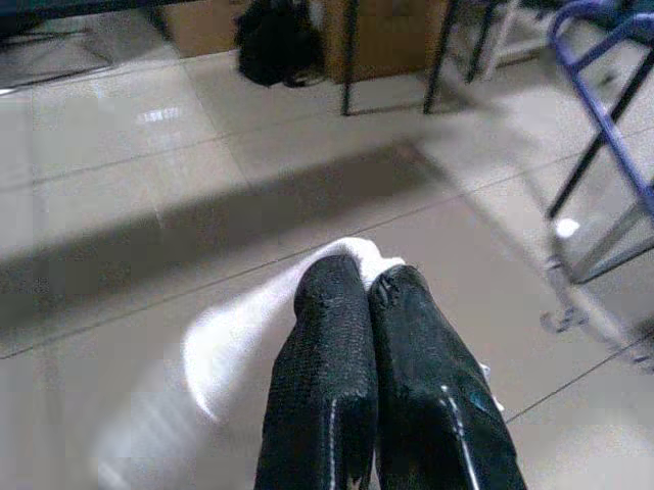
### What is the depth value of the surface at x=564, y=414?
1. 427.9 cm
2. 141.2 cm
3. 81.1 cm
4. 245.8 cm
3.

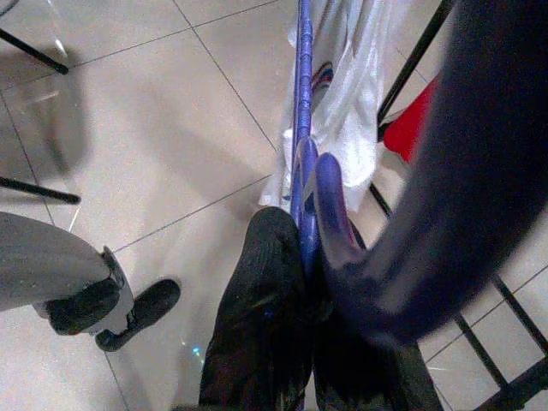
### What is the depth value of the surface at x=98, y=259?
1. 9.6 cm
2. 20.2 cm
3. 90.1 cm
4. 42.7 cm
4.

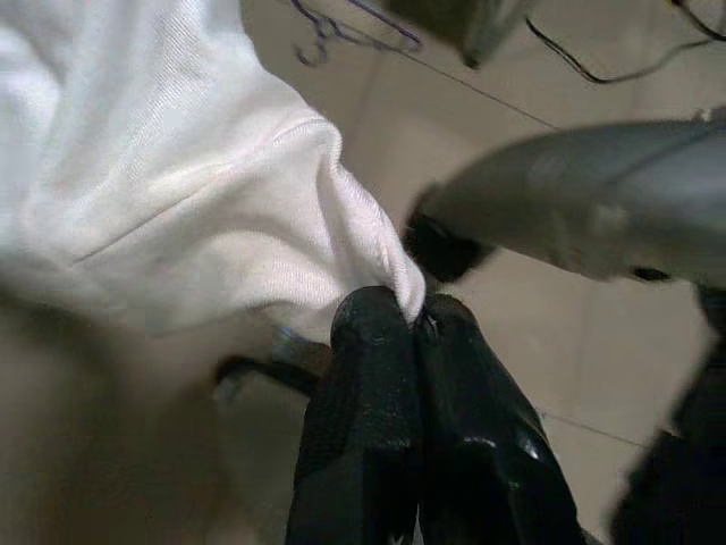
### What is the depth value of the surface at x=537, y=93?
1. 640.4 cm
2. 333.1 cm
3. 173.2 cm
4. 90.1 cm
4.

